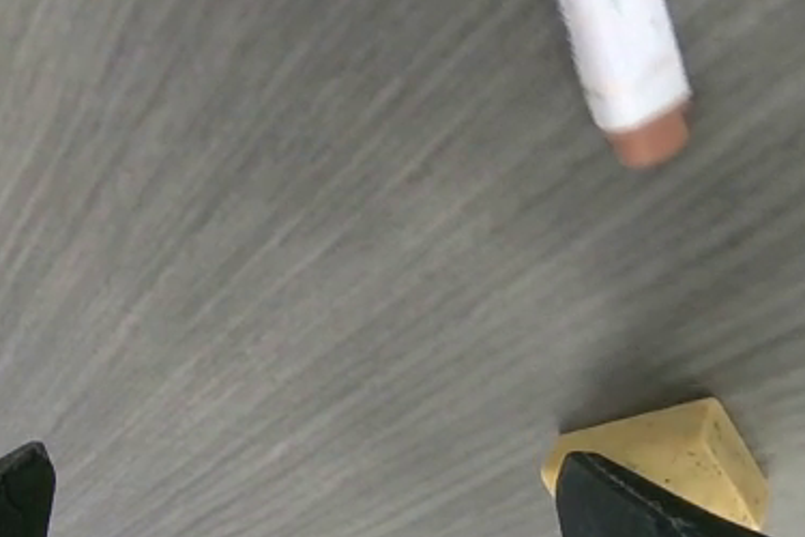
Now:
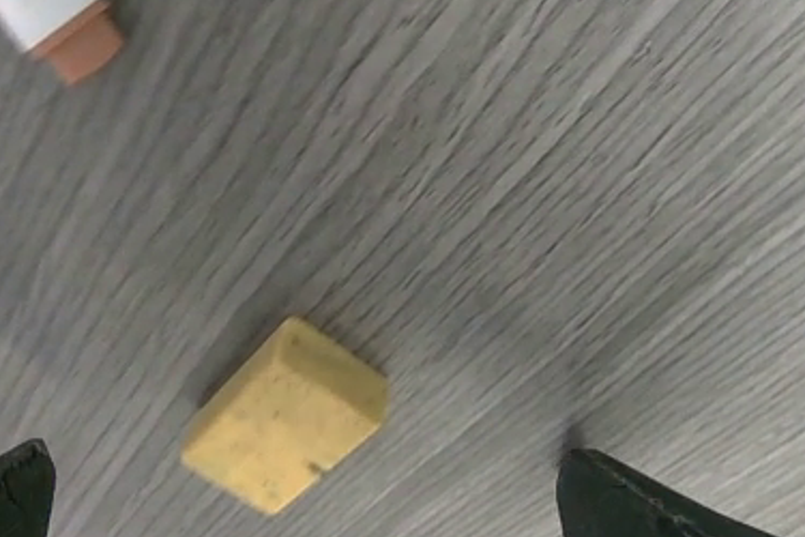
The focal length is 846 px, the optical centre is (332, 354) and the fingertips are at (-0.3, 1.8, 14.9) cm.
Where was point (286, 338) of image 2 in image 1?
[710, 419]
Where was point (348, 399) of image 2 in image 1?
[743, 494]
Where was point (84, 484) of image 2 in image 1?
[437, 486]
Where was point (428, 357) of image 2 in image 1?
out of view
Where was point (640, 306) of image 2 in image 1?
out of view
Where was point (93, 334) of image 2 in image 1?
[517, 365]
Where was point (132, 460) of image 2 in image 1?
[492, 481]
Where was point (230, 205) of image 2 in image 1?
[713, 295]
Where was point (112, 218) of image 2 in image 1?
[589, 273]
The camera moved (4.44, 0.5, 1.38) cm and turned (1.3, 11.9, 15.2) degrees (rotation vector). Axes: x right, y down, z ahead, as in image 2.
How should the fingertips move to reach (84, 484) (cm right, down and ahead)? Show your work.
Match in image 1: (437, 486)
Lens distortion: small
With the camera's turn undone = (437, 486) rotated by (-1.3, -11.9, -15.2) degrees = (296, 496)
Parallax in x = 296 - 84 = 212 px
Pixels from centre = 296 - 332 = -36 px
Depth = (focal length * move right - pixels from centre * move ahead) / parallax = (846 * 4.44 - (-36) * 1.38) / 212 = (3756.24 - (-49.68)) / 212 = 3805.92 / 212 = 18.0 cm
Right of the camera = (x - centre x) * depth / focal length = (84 - 332) * 18.0 / 846 = -5.3 cm
Down from the camera = (y - centre y) * depth / focal length = (484 - 354) * 18.0 / 846 = 2.8 cm
From the fingertips = (right, down, depth) - fingertips = (-5.3, 2.8, 18.0) - (-0.3, 1.8, 14.9) = (-5.0, 1.0, 3.1) cm
Would closing now pinch that exact spot? no
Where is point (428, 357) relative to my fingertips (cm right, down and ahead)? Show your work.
Match in image 1: out of view, so can't triangulate
Estimated depth: about 14.4 cm
Right of the camera = (x - centre x) * depth / focal length = (428 - 332) * 14.4 / 846 = 1.6 cm
Down from the camera = (y - centre y) * depth / focal length = (357 - 354) * 14.4 / 846 = 0.1 cm
From the fingertips = (right, down, depth) - fingertips = (1.6, 0.1, 14.4) - (-0.3, 1.8, 14.9) = (1.9, -1.7, -0.5) cm
Would closing now pinch that exact spot? maybe
